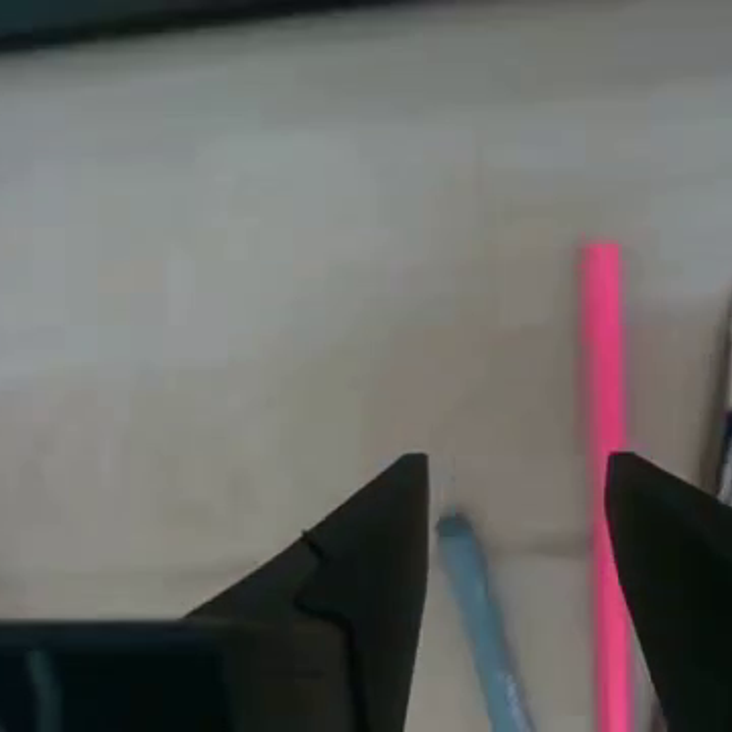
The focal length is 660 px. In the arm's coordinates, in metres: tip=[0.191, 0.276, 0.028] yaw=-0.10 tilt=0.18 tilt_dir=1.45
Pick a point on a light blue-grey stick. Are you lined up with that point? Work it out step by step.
Light blue-grey stick: pixel (458, 541)
Spot straight below the gripper: (507, 434)
Gap right in the picture ≈ -0.011 m
Gap up in the picture ≈ -0.024 m
Picture right, in the arm's axes = (cos(yaw), sin(yaw)) = (cos(-0.10), sin(-0.10)) = (0.995, -0.100)
Picture up, in the arm's axes = (-sin(yaw), cos(yaw)) = (0.100, 0.995)
Move = gap right * picture right + gap up * picture up = -0.011 * (0.995, -0.100) + (-0.024) * (0.100, 0.995) = (-0.013, -0.023) m
Target = tip + move = (0.191, 0.276) + (-0.013, -0.023) = (0.178, 0.253) m
Distance to move = sqrt((-0.013)^2 + (-0.023)^2) = 0.026 m
Lined up (within 0.02 m)? 0.026 >= 0.02, so no
